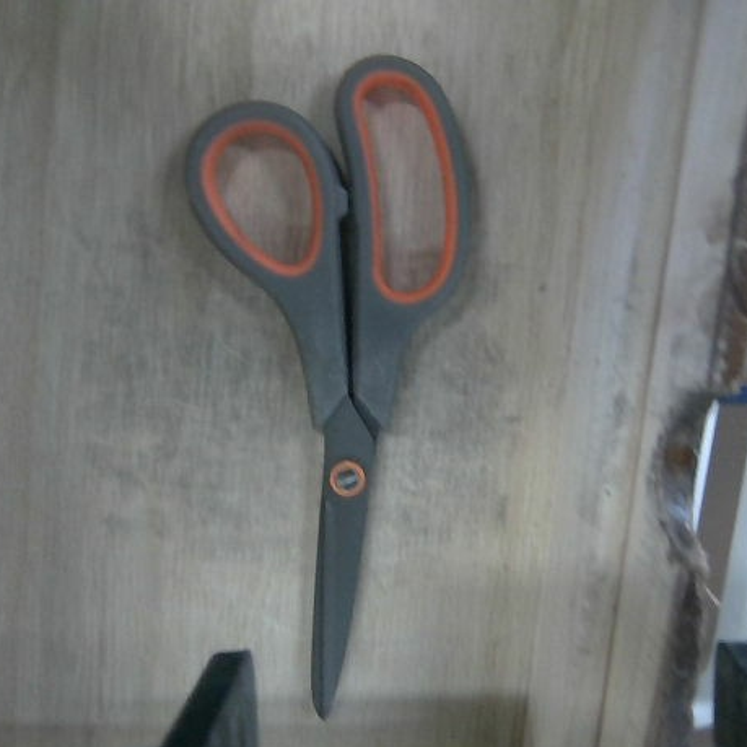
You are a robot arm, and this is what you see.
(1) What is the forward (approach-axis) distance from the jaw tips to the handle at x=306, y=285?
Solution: Roughly 1.5 in ahead of the tips.
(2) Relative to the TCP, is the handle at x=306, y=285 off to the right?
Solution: no
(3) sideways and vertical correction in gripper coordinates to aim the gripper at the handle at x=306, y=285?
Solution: The gripper should go 1.6 in left and 3.2 in up.
